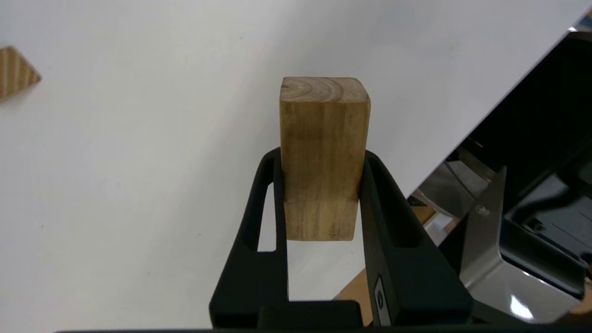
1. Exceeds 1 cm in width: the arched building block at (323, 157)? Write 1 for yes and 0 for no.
1
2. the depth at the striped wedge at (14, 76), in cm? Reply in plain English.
The depth of the striped wedge at (14, 76) is 20.2 cm.
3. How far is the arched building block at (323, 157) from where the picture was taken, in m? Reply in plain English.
Measured from the camera, the arched building block at (323, 157) is 0.102 m away.
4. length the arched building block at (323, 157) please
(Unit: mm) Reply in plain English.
The physical length of the arched building block at (323, 157) comes to roughly 64 mm.
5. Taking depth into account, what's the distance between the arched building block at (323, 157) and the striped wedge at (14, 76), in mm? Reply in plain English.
The segment joining the arched building block at (323, 157) and the striped wedge at (14, 76) has a length of 234 mm.
